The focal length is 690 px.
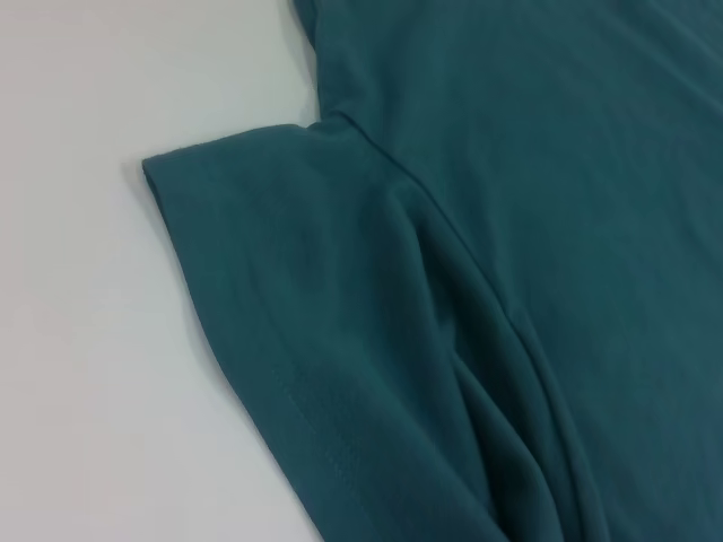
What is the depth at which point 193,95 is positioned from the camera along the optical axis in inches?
10.21

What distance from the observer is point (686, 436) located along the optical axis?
0.242 metres

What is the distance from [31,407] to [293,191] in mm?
111

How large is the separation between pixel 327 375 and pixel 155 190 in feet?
0.275

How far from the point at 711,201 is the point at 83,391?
0.291 meters

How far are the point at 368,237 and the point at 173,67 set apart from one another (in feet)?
0.327

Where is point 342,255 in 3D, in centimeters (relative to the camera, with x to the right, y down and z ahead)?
(-0.4, -0.7, 24.1)

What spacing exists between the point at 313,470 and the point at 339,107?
149mm

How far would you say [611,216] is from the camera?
0.298 metres

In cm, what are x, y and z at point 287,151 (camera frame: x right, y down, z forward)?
(-2.5, -4.6, 25.5)

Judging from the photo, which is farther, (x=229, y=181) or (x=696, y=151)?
(x=696, y=151)

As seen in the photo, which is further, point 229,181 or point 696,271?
point 696,271

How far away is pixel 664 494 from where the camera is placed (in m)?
0.230

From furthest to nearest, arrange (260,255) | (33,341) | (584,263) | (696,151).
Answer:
(696,151) → (584,263) → (260,255) → (33,341)

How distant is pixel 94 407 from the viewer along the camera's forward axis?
0.188 m

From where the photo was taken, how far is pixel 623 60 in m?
0.378

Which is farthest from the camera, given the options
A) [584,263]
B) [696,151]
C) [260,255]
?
[696,151]

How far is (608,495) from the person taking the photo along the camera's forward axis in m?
0.224

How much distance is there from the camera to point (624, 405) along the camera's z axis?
0.790ft

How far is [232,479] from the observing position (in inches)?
7.51

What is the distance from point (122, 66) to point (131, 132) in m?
0.032

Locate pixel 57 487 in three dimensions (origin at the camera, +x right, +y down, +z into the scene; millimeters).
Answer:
(-74, 53, 175)

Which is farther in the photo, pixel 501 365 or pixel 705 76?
pixel 705 76
